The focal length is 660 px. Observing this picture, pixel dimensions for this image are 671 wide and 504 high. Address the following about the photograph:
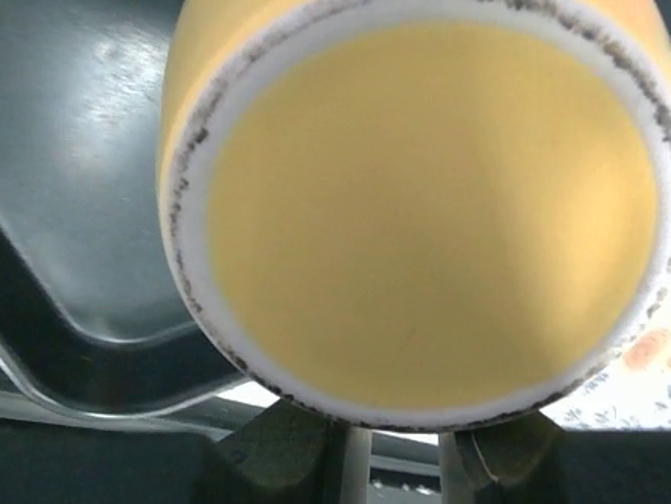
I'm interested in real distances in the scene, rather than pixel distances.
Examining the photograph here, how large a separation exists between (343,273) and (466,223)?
14mm

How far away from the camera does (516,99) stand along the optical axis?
59 millimetres

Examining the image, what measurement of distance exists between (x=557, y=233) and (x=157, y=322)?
21.3 cm

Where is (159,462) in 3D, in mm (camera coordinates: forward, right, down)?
(34, -9, 11)

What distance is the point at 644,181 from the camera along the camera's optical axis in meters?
0.06

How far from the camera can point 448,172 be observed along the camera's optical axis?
0.06 meters

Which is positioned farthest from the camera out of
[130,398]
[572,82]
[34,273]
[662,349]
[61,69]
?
[662,349]

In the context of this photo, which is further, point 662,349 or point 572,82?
point 662,349

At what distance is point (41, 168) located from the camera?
207 mm

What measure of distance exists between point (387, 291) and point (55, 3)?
0.497 feet

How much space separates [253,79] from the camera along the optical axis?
60mm

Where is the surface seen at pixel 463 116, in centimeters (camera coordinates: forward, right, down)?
(6.0, 1.2, -1.3)

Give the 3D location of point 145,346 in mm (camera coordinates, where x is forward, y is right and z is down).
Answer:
(259, -71, 36)

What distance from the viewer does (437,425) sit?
8.2 centimetres

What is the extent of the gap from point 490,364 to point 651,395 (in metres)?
0.41

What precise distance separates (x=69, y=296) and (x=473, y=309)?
0.648ft

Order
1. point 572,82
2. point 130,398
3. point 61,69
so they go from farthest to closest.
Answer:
1. point 130,398
2. point 61,69
3. point 572,82

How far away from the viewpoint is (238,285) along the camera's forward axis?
0.234 feet

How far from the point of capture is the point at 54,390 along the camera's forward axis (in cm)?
23.0

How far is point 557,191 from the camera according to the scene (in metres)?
0.06

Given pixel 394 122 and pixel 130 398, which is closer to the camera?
pixel 394 122

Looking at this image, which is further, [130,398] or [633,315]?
[130,398]

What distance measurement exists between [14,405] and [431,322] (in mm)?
241
